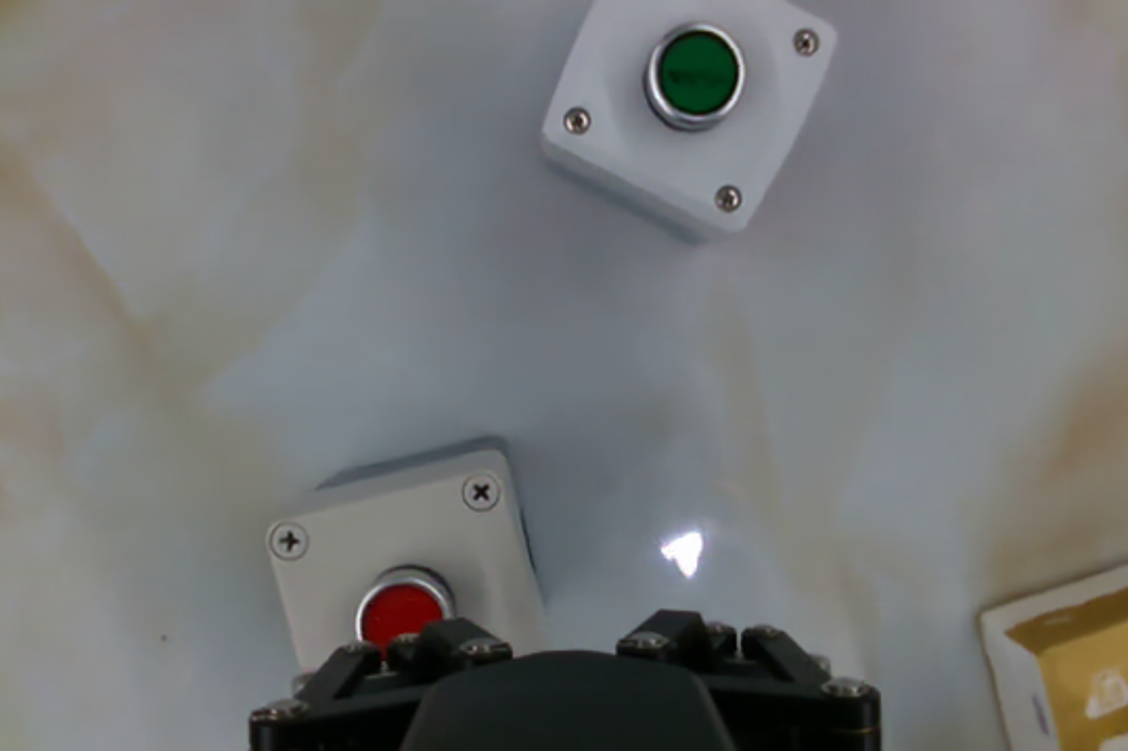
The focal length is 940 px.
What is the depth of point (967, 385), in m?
0.380
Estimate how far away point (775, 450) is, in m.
0.380
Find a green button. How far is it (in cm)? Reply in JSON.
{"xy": [700, 61], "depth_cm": 28.2}
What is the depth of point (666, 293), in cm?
37.3
